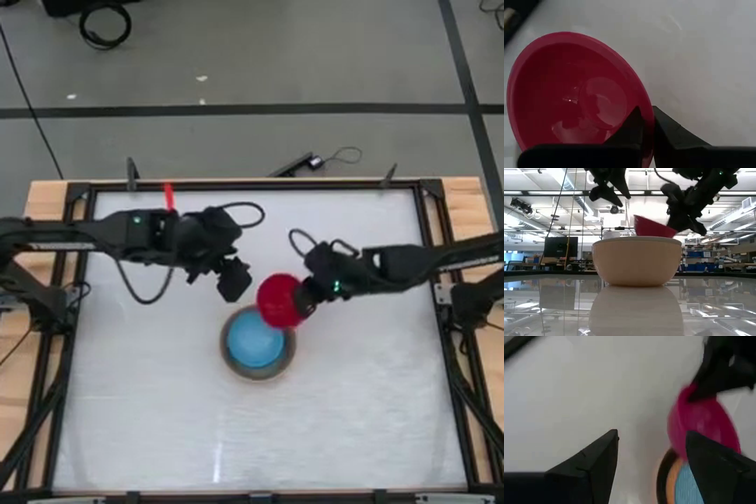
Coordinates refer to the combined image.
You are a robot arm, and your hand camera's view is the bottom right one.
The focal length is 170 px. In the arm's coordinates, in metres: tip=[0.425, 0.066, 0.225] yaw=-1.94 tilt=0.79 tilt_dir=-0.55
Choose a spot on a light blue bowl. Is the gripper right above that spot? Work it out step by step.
Light blue bowl: at (688, 485)
Spot straight below the gripper: (623, 471)
Error right in the picture ≈ 0.117 m
Error up in the picture ≈ -0.023 m
Picture right, in the arm's axes = (cos(yaw), sin(yaw)) = (cos(-1.94), sin(-1.94)) = (-0.361, -0.933)
Picture up, in the arm's axes = (-sin(yaw), cos(yaw)) = (0.933, -0.361)
Move = error right * picture right + error up * picture up = 0.117 * (-0.361, -0.933) + (-0.023) * (0.933, -0.361) = (-0.064, -0.101) m
Goal = tip + move = (0.425, 0.066) + (-0.064, -0.101) = (0.361, -0.035) m
Distance to move = sqrt((-0.064)^2 + (-0.101)^2) = 0.120 m
Lined up (within 0.02 m)? 0.120 >= 0.02, so no
